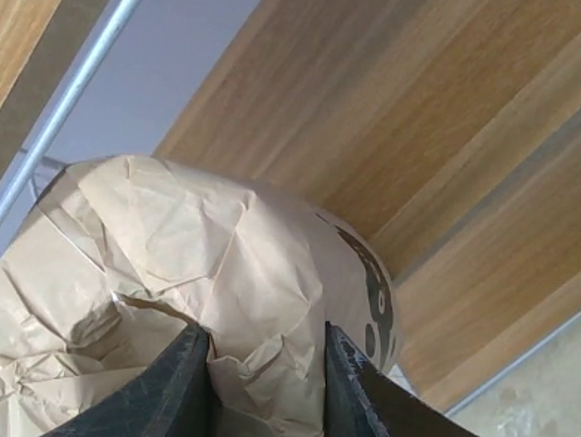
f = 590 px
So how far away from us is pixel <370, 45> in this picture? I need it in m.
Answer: 0.280 m
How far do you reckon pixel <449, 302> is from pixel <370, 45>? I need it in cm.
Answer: 26.5 cm
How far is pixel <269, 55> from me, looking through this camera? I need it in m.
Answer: 0.329 m
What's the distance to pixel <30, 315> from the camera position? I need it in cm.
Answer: 13.6 cm
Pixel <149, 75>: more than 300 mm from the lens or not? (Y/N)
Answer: Y
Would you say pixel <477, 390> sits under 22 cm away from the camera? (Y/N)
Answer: N
